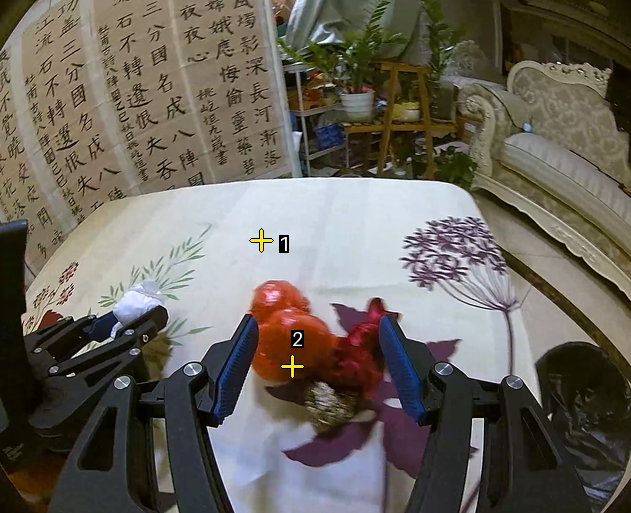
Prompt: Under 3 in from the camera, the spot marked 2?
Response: No.

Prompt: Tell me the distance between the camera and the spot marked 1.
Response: About 10.5 in.

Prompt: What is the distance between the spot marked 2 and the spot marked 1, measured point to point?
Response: About 6.3 in.

